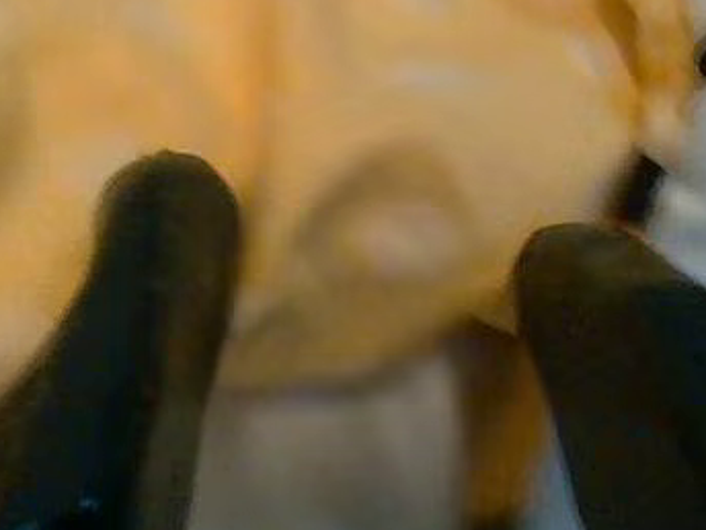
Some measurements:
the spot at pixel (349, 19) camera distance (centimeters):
11.6
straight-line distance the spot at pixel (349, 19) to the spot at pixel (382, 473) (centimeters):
6.4
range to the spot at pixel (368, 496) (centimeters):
12.1
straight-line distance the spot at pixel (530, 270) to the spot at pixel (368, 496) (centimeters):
3.9
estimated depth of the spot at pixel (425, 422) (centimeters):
12.0
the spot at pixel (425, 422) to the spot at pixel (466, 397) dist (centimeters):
0.7
